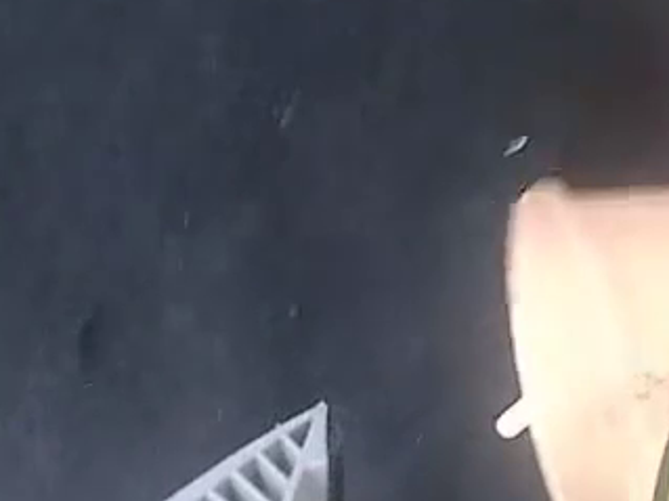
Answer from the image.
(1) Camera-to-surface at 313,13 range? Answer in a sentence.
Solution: The range from the camera to the surface at 313,13 is 7.9 inches.
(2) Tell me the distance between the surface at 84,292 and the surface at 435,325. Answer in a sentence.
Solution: The distance from the surface at 84,292 to the surface at 435,325 is 3.0 inches.
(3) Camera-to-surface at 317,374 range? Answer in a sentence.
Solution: From the lens, the surface at 317,374 is about 8.5 inches away.
